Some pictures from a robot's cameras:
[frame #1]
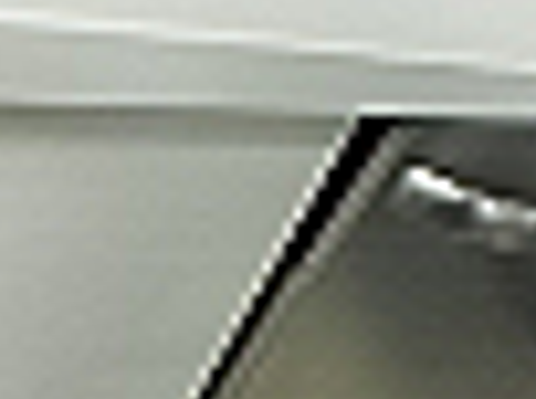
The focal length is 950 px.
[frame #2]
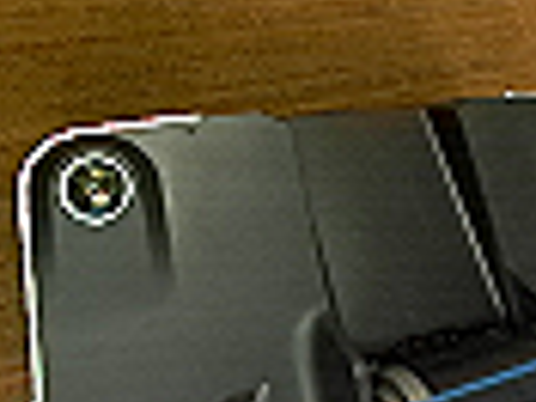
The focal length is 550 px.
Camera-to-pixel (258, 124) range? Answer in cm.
Close to 51.0 centimeters.
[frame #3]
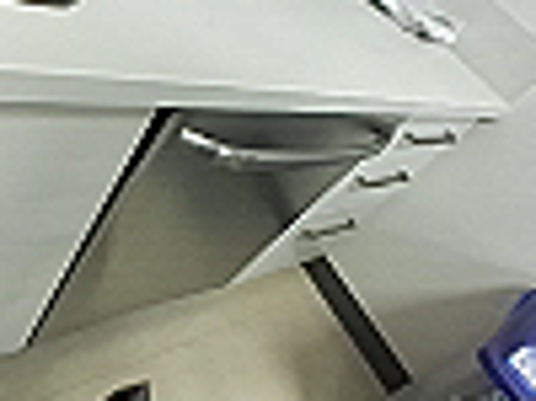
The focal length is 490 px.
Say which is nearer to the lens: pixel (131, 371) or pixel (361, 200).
Pixel (131, 371) sits closer.
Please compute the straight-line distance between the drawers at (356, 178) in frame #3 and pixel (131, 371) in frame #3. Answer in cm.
It comes to 76.9 centimeters.
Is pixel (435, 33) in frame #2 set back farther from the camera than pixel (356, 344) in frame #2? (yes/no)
Yes
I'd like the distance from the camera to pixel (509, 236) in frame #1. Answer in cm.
Roughly 62.2 centimeters from the viewpoint.
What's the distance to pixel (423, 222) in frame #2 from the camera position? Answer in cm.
55.6 centimeters or so.
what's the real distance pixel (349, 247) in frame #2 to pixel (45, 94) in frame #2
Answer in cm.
Close to 46.8 centimeters.
